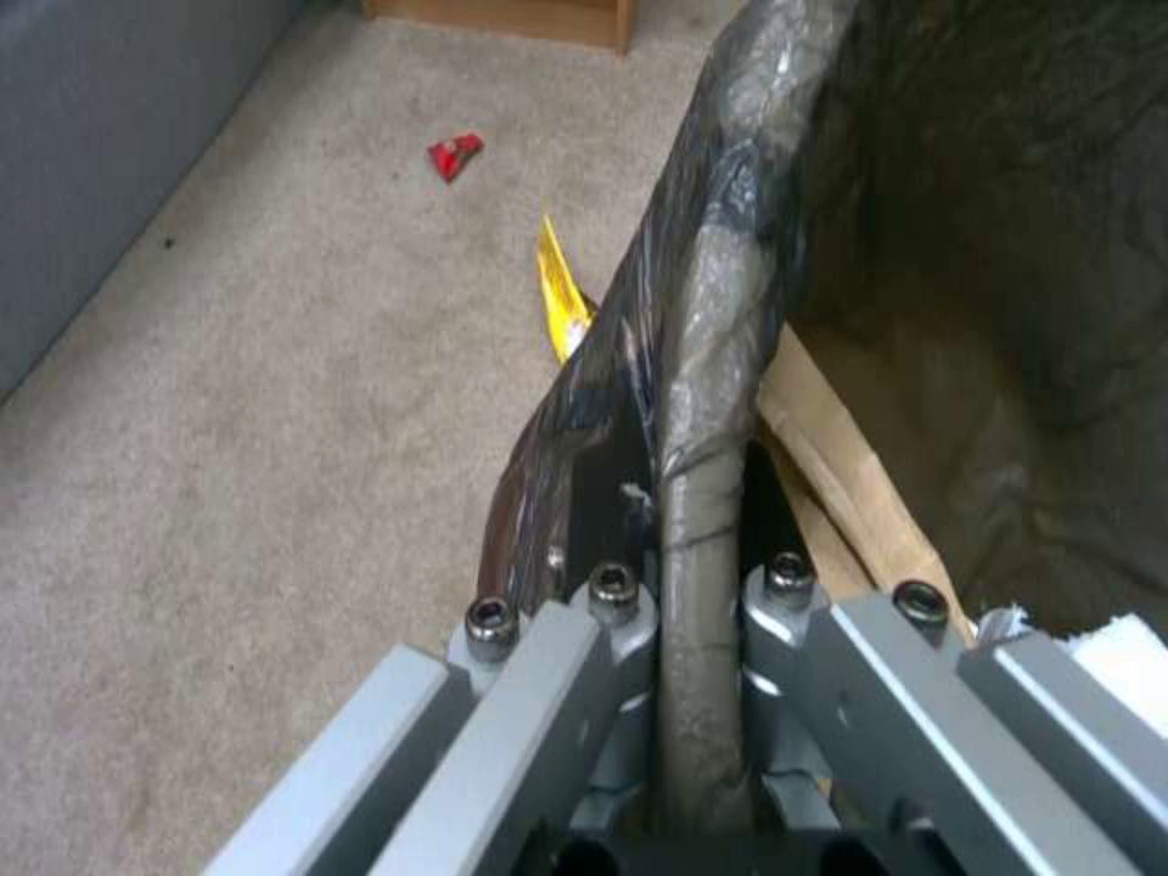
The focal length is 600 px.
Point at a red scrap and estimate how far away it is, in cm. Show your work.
Pixel: (448, 153)
Edge pixels: (435, 168), (471, 132)
Span in the image = sqrt((471 - 435)^2 + (168 - 132)^2) = 51 px
Real span: about 6.3 cm
Distance from the camera = focal length * real span / span in the image = 600 * 6.3 / 51 = 74.1 cm
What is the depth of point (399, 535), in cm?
46.1
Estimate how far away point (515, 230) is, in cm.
64.8
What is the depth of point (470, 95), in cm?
78.4
